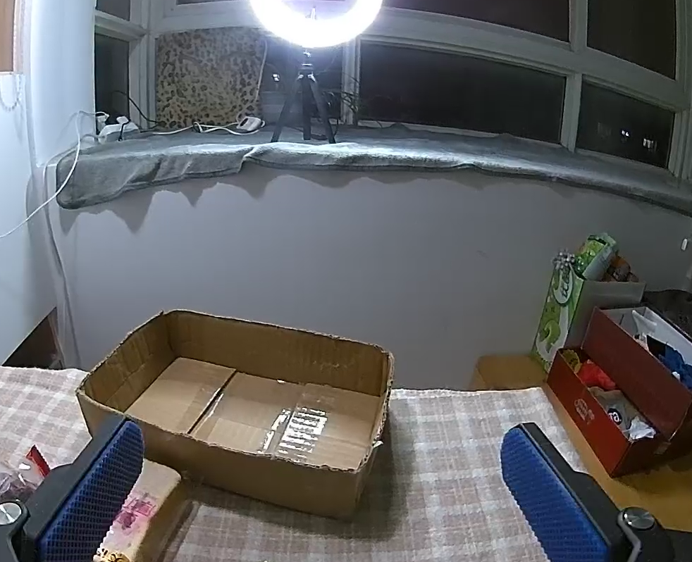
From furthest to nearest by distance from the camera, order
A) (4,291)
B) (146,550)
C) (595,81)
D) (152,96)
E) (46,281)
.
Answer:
(595,81) > (152,96) > (46,281) > (4,291) > (146,550)

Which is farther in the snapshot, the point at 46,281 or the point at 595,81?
the point at 595,81

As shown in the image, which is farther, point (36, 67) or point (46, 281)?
point (46, 281)

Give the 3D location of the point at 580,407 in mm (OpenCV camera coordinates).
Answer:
(462, 240, 736)

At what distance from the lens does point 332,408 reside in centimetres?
41.3

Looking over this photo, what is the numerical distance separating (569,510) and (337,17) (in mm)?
892

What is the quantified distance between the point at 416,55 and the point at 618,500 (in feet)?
4.721

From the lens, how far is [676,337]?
71.5 centimetres

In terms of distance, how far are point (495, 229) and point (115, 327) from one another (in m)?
0.833

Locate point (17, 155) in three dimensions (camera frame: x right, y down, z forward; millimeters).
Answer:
(-627, -253, 636)

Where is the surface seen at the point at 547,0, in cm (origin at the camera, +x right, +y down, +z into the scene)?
(81.1, -110.8, 131.4)

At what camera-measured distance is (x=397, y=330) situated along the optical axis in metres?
0.913

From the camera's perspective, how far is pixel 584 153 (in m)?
1.524

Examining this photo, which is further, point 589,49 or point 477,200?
point 589,49

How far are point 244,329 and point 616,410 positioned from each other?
68.9 cm

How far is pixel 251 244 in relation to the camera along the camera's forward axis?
81.1cm

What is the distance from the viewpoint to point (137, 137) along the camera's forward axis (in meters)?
0.958

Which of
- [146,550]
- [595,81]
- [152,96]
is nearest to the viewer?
[146,550]

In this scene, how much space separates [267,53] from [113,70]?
51.4cm

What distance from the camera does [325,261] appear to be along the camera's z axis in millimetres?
837

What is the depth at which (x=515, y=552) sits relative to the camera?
0.884 ft

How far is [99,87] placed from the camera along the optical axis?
1071 millimetres

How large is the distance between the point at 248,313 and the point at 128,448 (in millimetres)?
786
